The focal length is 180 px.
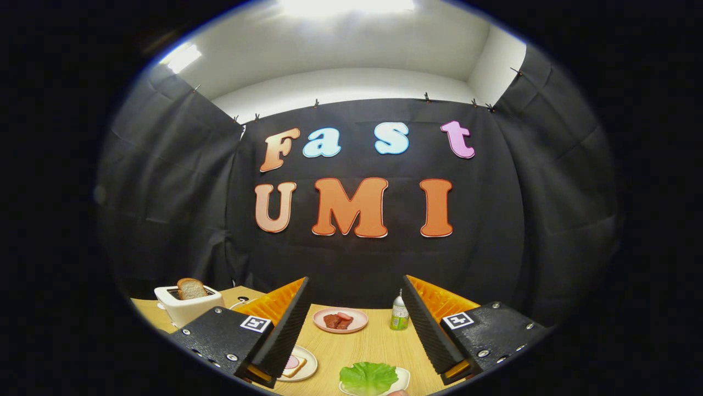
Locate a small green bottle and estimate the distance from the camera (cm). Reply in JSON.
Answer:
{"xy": [400, 314], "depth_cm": 43.3}

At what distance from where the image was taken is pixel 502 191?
72.5cm

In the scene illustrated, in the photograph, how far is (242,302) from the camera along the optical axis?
0.553 meters

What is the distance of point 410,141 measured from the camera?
2.956 feet

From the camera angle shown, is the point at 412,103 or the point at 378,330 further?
the point at 412,103

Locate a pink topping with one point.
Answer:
(293,364)

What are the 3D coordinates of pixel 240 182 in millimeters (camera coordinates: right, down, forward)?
(-823, -182, 1085)

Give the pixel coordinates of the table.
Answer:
[357, 344]

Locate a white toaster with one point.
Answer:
(187,308)

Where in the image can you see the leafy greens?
(368, 377)

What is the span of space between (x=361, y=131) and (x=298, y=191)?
1.750ft

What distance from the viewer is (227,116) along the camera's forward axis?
3.600 feet

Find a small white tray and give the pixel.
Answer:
[402,375]

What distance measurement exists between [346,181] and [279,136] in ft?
2.249

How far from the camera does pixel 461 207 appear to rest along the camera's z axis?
0.769 meters

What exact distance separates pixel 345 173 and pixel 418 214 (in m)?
0.438

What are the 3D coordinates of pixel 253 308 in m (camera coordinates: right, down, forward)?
(-0.063, 0.073, 0.079)

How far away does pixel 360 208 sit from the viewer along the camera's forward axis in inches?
33.27

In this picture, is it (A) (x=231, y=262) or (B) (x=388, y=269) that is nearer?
(B) (x=388, y=269)

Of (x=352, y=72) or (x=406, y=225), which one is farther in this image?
(x=352, y=72)

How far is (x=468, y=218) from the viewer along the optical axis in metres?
0.750

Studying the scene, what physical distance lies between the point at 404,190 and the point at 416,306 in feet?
2.546

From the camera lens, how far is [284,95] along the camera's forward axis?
136.9 centimetres
